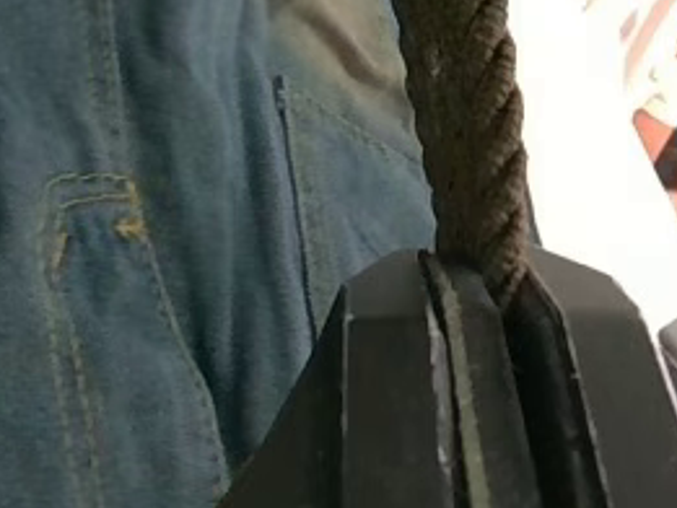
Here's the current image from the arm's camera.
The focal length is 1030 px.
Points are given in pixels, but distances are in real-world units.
Input: need distance pixel (x=486, y=447) to pixel (x=296, y=107)
Roughly is fine. Say it as you would aloud.
Output: Thirty centimetres.
Input: Tell me how far it is between pixel (x=76, y=169) and pixel (x=50, y=29). Roughly is fine. Say it as you would aloud.
Output: Four centimetres.
Input: How far is pixel (x=486, y=447) from where the picture was taken? Roughly is fine. Say it as you would aloud.
Output: Seven centimetres.
Input: Is the distance from the camera to pixel (x=271, y=488) smaller than the distance from the camera to pixel (x=76, y=169)? True or false?
Output: True.
Input: How far back from the lens is pixel (x=273, y=102)? Roughly is fine. Say it as you would aloud.
Output: Thirty-four centimetres.
Input: Am I right that pixel (x=431, y=16) is closer to the camera than pixel (x=296, y=107), or not? True or false?
Output: True.
